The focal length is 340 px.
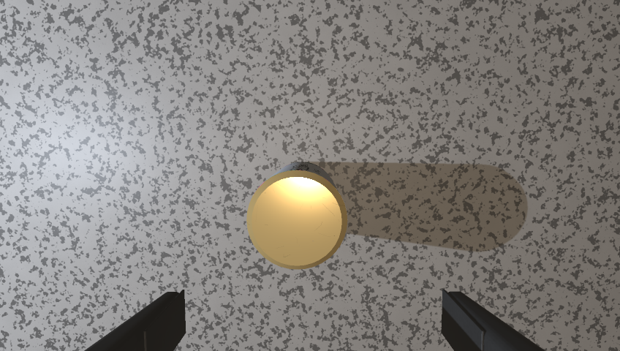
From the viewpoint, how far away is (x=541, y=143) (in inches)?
13.01

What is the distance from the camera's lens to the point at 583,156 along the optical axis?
33.1cm

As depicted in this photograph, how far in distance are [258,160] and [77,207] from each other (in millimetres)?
191

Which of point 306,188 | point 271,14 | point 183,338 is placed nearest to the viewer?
point 306,188

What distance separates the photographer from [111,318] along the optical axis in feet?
1.146

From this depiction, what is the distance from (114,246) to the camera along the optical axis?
34.2 cm

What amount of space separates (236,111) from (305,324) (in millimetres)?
229

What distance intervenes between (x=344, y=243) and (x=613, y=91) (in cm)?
30.1

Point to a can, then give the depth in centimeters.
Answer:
(297,217), 21.5 centimeters

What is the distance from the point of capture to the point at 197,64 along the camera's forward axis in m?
0.326

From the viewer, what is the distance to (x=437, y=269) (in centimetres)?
34.2

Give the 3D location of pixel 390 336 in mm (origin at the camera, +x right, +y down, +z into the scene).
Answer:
(84, 168, 349)

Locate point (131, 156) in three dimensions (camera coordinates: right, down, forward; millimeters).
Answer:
(-178, -19, 334)

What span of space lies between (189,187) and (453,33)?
0.299 m

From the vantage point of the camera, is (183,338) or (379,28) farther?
(183,338)

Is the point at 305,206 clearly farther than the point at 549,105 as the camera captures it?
No

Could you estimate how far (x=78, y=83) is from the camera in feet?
1.076

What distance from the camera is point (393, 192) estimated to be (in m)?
0.336
